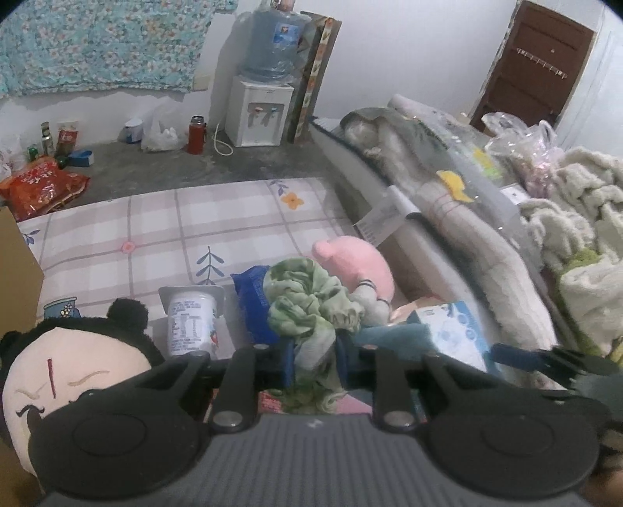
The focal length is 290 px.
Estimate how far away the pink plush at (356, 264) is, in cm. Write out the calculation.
Physical size ≈ 9.3 cm
Edges: (329, 240), (393, 296)
Size in the image = √((393 − 329)² + (296 − 240)²) = 85 px
Distance = focal length × physical size / size in the image = 290 × 9.3 / 85 = 31.7 cm
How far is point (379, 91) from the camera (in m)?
1.69
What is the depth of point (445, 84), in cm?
184.0
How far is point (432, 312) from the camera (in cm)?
27.5
